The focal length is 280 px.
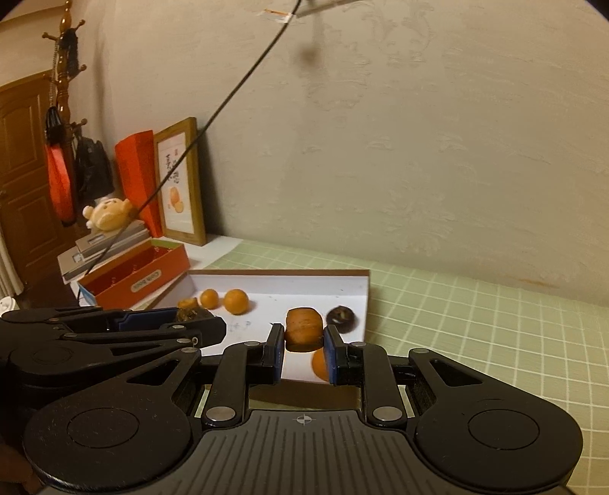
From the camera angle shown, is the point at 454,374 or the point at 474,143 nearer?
the point at 454,374

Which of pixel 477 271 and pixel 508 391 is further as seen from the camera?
pixel 477 271

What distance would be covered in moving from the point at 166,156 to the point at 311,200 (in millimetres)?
489

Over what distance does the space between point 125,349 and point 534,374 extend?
1.215 feet

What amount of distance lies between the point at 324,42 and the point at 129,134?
928 mm

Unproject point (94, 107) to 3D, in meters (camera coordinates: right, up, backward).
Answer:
(-1.173, 0.851, -1.069)

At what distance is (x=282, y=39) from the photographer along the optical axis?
420 millimetres

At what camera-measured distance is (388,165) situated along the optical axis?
0.44 meters

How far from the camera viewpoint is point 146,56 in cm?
66.1

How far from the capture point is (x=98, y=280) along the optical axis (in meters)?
0.54

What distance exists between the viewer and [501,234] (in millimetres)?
371

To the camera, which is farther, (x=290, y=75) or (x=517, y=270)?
(x=290, y=75)

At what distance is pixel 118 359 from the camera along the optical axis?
3.36 inches

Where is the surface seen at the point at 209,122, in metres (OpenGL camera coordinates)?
(-0.164, 0.234, -0.417)

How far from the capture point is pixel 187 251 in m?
0.70

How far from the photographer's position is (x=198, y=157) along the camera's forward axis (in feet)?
2.33

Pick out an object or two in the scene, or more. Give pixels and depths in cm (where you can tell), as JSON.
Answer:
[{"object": "plush toy", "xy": [108, 215], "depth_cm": 78.0}, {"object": "orange fruit", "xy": [320, 364]}, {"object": "green checked cloth", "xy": [476, 343], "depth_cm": 29.5}]

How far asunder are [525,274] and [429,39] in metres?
0.40
